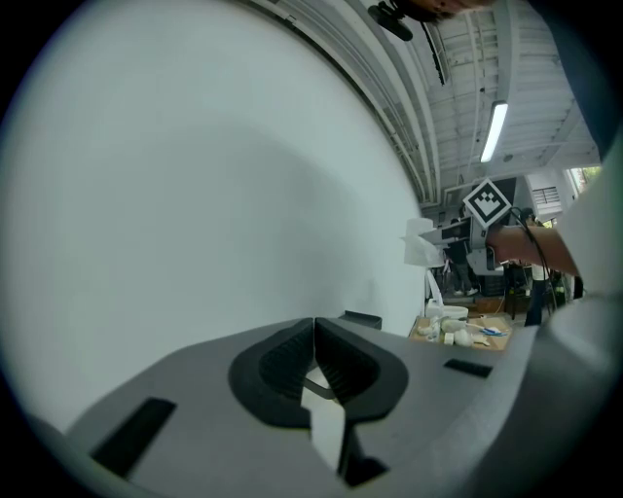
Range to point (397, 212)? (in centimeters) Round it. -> Roughly 80 cm.
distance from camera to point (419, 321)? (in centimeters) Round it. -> Roughly 103 cm.
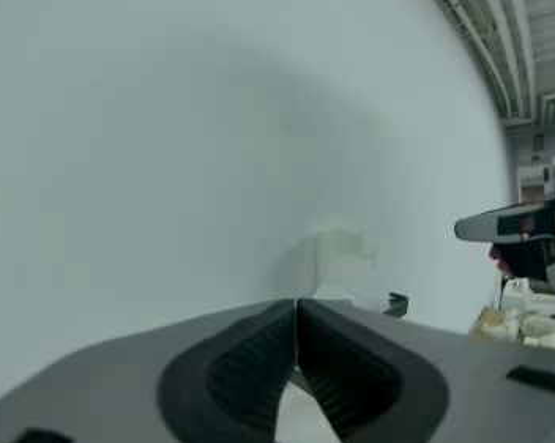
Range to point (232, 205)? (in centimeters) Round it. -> Roughly 25 cm.
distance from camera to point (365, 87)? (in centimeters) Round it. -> Roughly 37 cm.
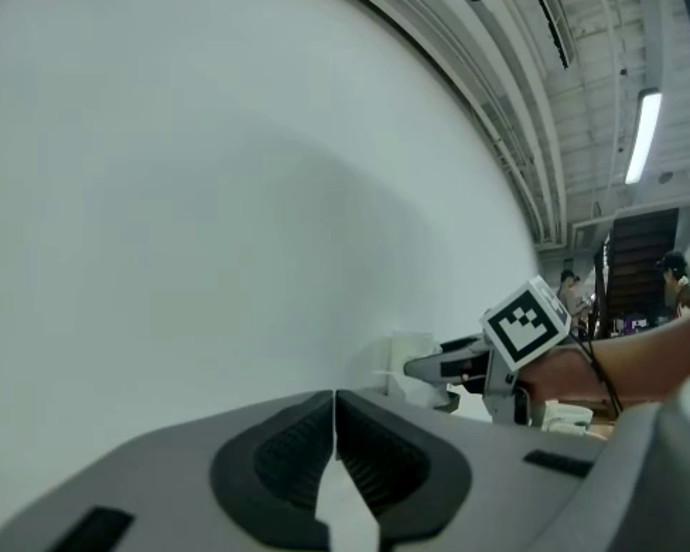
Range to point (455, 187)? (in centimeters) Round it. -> Roughly 59 cm.
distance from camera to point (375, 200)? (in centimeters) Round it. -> Roughly 34 cm.
